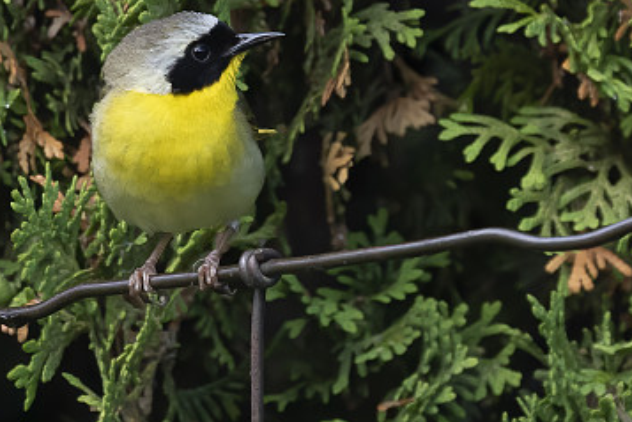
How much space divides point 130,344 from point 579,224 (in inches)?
37.2

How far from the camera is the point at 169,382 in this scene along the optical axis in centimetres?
691

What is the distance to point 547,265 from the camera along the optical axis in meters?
6.67

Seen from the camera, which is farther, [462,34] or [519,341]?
[462,34]

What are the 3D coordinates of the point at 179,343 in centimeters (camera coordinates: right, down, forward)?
(-29, 29, 717)

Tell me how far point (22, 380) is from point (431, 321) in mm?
870

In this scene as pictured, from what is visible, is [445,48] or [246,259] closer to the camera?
[246,259]

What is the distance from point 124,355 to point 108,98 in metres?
0.52

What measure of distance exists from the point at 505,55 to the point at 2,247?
1169 mm

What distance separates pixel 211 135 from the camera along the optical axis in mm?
6133

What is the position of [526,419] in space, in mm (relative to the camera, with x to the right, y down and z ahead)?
(405, 400, 6418)

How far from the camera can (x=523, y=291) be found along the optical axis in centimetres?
754

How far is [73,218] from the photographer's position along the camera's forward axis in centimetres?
656

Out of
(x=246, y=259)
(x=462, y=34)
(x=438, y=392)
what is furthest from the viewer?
(x=462, y=34)

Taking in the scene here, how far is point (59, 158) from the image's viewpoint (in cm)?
680

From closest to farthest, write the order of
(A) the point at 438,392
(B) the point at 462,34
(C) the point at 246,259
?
1. (C) the point at 246,259
2. (A) the point at 438,392
3. (B) the point at 462,34

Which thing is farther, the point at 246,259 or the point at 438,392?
the point at 438,392

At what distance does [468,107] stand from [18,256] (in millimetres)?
1080

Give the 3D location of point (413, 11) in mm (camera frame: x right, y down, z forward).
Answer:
(196, -402, 6705)

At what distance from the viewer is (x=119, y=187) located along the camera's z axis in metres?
6.19

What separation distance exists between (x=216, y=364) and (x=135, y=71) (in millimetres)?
1171

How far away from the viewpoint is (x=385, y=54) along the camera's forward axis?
662 centimetres

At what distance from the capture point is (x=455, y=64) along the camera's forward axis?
796 cm
